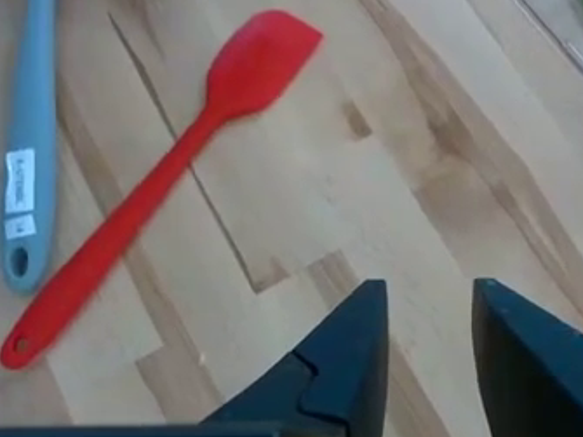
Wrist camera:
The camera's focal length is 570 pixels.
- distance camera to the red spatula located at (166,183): 0.27m
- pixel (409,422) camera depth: 0.24m
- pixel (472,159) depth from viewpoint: 0.27m
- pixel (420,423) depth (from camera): 0.24m
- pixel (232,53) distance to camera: 0.29m
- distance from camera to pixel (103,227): 0.27m
